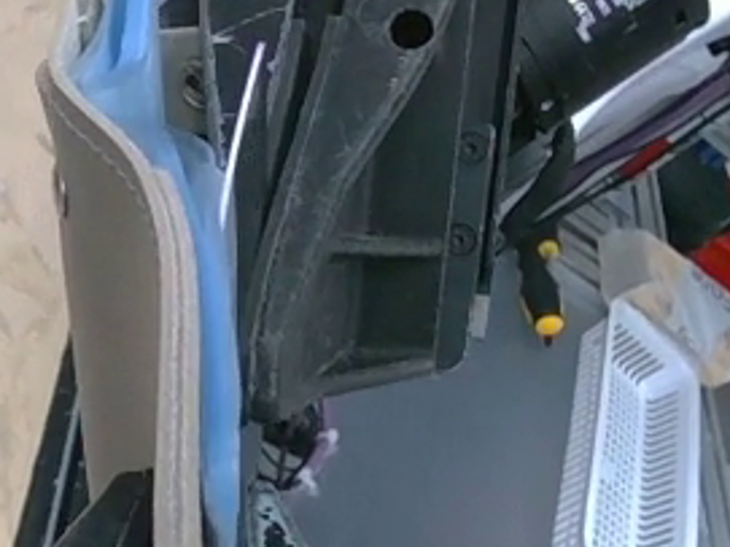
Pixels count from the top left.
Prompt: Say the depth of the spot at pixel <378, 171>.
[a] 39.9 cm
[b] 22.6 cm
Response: b

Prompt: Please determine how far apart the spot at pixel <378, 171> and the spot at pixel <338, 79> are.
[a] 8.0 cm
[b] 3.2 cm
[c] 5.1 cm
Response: b

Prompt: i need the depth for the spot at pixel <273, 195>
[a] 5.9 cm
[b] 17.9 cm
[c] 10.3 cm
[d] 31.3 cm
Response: b

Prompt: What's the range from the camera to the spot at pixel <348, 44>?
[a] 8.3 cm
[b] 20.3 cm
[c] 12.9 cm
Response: b

